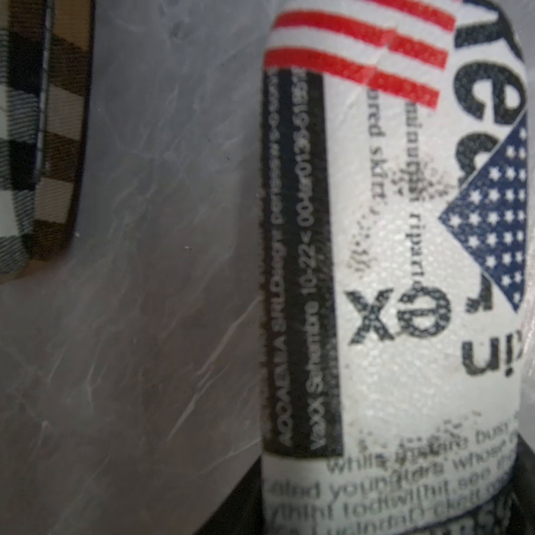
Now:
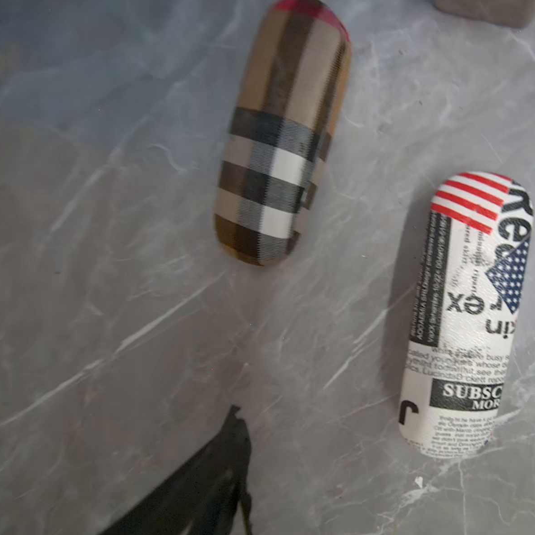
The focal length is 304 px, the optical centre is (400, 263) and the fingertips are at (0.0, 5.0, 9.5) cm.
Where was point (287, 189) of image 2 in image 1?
out of view
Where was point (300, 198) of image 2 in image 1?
[29, 164]
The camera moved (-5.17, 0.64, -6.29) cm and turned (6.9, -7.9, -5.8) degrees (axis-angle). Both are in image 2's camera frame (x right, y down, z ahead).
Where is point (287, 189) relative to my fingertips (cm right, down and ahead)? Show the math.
Same point in image 1: out of view, so can't triangulate
Depth by eye ≈ 18.4 cm
Right of the camera ≈ -6.9 cm
Down from the camera ≈ -4.2 cm
Offset = (right, down, depth) − fingertips = (-6.9, -4.2, 18.4) − (0.0, 5.0, 9.5) = (-6.9, -9.2, 8.9) cm
Would the fingertips close on that exact spot? no
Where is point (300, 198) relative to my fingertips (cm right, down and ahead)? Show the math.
Same point in image 1: (29, 164)
Lens distortion: small
With the camera's turn undone = (29, 164) rotated by (-6.9, 7.9, 5.8) degrees = (136, 185)
Shift in x = 136 − 300 = -164 px
Pixels from centre = 136 − 400 = -264 px
Depth = (focal length × move right − pixels from centre × move ahead) / shift = (304 × (-5.17) − (-264) × (-6.29)) / (-164) = (-1571.68 − 1660.56) / (-164) = -3232.24 / (-164) = 19.7 cm
Right of the camera ≈ -6.5 cm
Down from the camera ≈ -4.0 cm
Offset = (right, down, depth) − fingertips = (-6.5, -4.0, 19.7) − (0.0, 5.0, 9.5) = (-6.5, -9.0, 10.2) cm
Would the fingertips close on that exact spot? no
